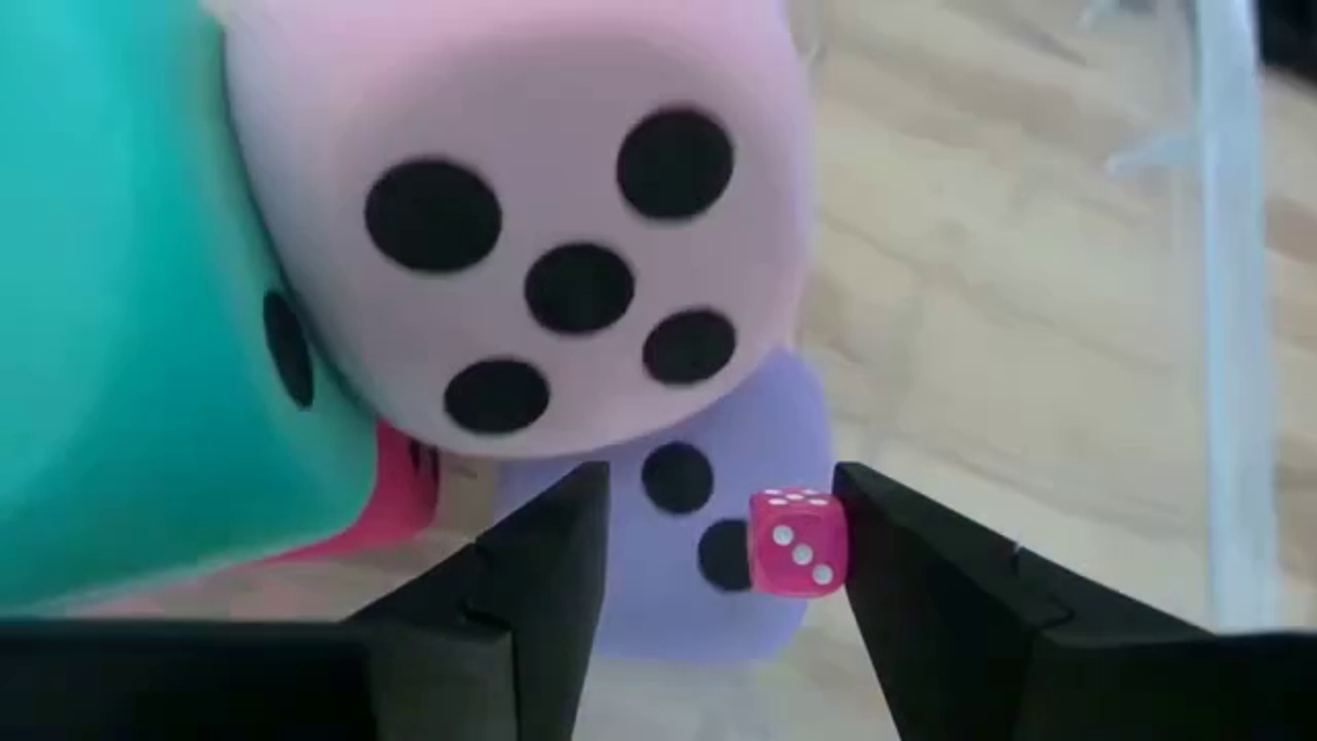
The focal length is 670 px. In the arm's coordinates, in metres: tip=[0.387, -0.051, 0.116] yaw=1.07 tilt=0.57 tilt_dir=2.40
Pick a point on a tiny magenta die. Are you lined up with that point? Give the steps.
Tiny magenta die: pixel (797, 540)
Going straight down, the gripper lands at: (676, 490)
Gap right in the picture ≈ 0.008 m
Gap up in the picture ≈ -0.008 m
Picture right, in the arm's axes = (cos(yaw), sin(yaw)) = (cos(1.07), sin(1.07)) = (0.480, 0.877)
Picture up, in the arm's axes = (-sin(yaw), cos(yaw)) = (-0.877, 0.480)
Move = gap right × picture right + gap up × picture up = 0.008 × (0.480, 0.877) + (-0.008) × (-0.877, 0.480) = (0.011, 0.003) m
New position = tip + move = (0.387, -0.051) + (0.011, 0.003) = (0.398, -0.048) m
Length of the move = √(0.011² + 0.003²) = 0.011 m
Lined up (within 0.02 m)? 0.011 < 0.02, so yes
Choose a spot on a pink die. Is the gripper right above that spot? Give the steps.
Pink die: pixel (538, 229)
Going straight down, the gripper lands at: (676, 490)
Gap right in the picture ≈ -0.031 m
Gap up in the picture ≈ 0.033 m
Picture right, in the arm's axes = (cos(yaw), sin(yaw)) = (cos(1.07), sin(1.07)) = (0.480, 0.877)
Picture up, in the arm's axes = (-sin(yaw), cos(yaw)) = (-0.877, 0.480)
Move = gap right × picture right + gap up × picture up = -0.031 × (0.480, 0.877) + 0.033 × (-0.877, 0.480) = (-0.044, -0.011) m
New position = tip + move = (0.387, -0.051) + (-0.044, -0.011) = (0.343, -0.062) m
Length of the move = √((-0.044)² + (-0.011)²) = 0.045 m
Lined up (within 0.02 m)? 0.045 ≥ 0.02, so no
